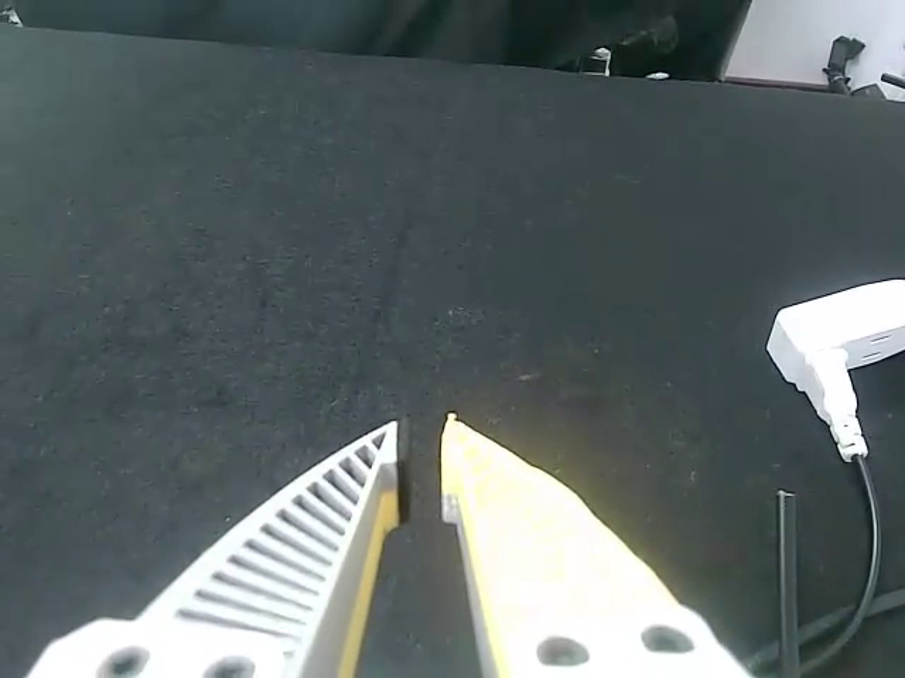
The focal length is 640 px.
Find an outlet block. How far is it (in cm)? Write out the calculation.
Position in the image: (844, 334)
Edge pixels: (830, 296), (851, 367)
Apparent size = √((851 − 830)² + (367 − 296)²) = 74 px
True size ≈ 2.9 cm
Distance from the camera = focal length × true size / apparent size = 640 × 2.9 / 74 = 25.1 cm
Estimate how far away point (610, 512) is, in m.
0.22
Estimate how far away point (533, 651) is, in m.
0.07
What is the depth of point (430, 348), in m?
0.26
